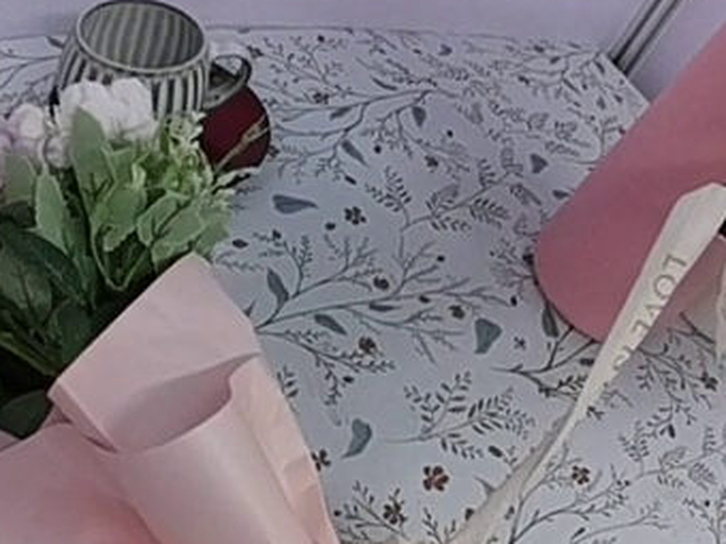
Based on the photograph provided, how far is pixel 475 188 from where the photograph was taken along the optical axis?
58.9 cm

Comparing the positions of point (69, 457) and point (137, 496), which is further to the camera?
point (69, 457)

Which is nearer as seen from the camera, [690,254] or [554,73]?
[690,254]

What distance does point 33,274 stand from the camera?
0.294 m

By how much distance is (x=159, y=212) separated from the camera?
330 mm

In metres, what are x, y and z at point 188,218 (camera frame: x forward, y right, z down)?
(0.345, -0.084, -0.026)

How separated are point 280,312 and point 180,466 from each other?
215 millimetres

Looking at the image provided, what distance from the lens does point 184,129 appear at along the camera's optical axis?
34.6cm

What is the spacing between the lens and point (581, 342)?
0.515 metres

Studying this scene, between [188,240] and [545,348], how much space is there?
0.886ft

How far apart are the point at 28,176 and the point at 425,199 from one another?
12.56 inches

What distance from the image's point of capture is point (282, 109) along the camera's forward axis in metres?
0.567

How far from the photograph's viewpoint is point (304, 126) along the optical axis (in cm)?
56.2

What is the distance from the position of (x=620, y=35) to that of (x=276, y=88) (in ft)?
1.750

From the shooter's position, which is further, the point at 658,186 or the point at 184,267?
the point at 658,186

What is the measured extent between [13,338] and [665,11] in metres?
0.849

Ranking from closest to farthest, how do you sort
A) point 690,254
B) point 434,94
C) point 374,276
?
point 690,254
point 374,276
point 434,94

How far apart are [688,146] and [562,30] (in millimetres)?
478

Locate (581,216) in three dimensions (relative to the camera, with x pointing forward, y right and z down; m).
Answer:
(0.489, 0.152, -0.039)

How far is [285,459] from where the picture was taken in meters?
0.286

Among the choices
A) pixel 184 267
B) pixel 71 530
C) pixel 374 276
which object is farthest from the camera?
pixel 374 276

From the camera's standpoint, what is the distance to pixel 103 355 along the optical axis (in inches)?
10.21

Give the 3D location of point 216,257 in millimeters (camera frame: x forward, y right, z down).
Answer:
(451, -92, -10)
